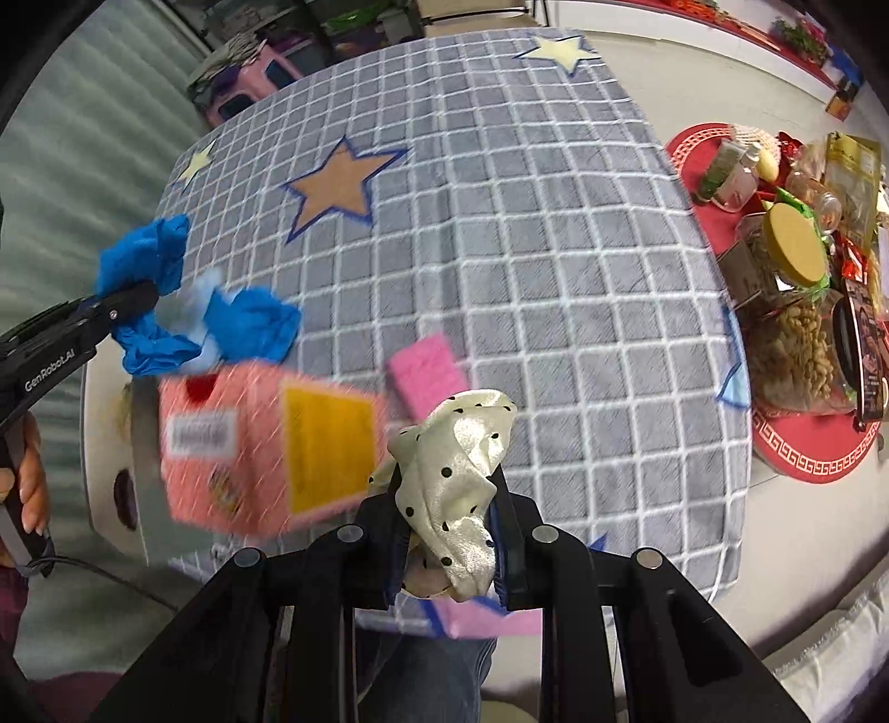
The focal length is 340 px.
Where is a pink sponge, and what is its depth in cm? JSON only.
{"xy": [424, 370], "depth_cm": 24.1}
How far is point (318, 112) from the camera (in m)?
0.344
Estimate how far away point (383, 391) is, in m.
0.268
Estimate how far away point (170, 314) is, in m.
0.268
